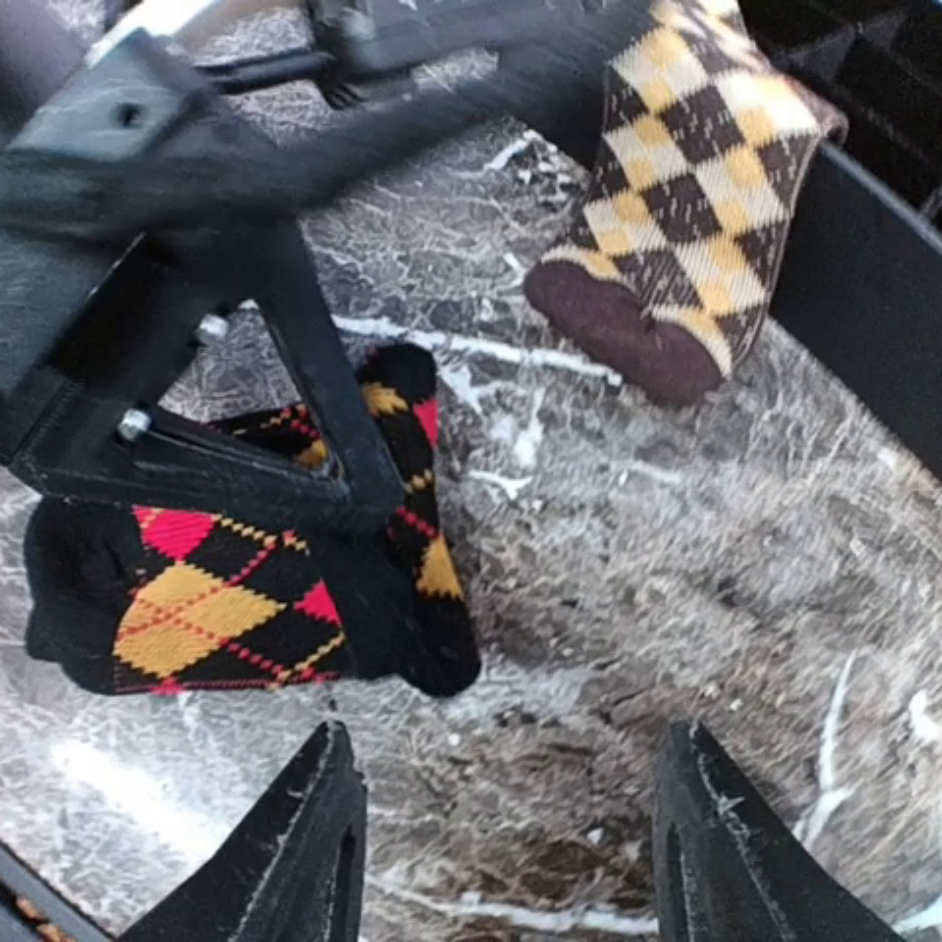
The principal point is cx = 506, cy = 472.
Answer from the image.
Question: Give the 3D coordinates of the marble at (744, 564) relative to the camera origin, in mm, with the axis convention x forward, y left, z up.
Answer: (199, -75, -30)

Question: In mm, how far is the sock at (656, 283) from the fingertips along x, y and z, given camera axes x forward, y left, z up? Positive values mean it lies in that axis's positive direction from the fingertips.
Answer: (136, -53, 118)

